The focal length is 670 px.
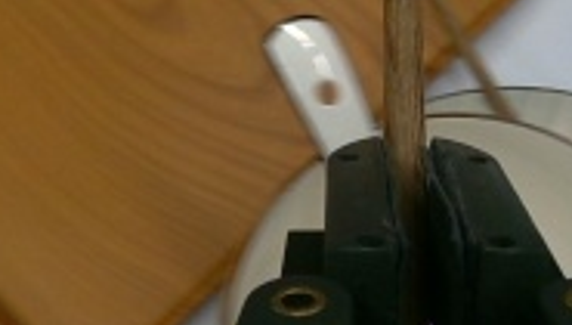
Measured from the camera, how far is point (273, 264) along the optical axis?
0.160m

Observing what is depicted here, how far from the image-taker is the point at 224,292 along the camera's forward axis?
0.734ft

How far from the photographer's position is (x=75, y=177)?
244mm

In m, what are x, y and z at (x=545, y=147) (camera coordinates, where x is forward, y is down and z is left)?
(0.169, -0.004, -0.068)

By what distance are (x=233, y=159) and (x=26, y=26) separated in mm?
100

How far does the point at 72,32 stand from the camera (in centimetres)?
27.0

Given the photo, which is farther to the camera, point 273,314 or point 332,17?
point 332,17

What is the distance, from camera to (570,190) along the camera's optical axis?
0.560ft

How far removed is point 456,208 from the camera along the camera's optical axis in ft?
0.284

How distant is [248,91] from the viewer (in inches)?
10.16

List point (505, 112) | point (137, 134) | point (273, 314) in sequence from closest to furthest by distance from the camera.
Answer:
point (273, 314) < point (505, 112) < point (137, 134)

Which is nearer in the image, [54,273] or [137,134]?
[54,273]

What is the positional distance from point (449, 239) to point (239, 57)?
0.192 meters

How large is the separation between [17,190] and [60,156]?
0.018m

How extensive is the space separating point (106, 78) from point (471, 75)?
14.0cm

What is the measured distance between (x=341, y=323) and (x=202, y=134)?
188 mm

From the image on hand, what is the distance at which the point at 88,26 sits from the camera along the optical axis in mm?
272

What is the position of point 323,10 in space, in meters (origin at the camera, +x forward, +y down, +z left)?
(0.273, -0.061, -0.016)

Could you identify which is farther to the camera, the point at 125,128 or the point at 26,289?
the point at 125,128

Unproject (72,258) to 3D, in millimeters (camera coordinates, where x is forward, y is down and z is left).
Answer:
(232, 32, 71)

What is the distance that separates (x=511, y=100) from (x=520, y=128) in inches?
2.24

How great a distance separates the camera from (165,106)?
10.06 inches

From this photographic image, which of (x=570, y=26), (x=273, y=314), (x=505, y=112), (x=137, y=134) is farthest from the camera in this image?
(x=570, y=26)
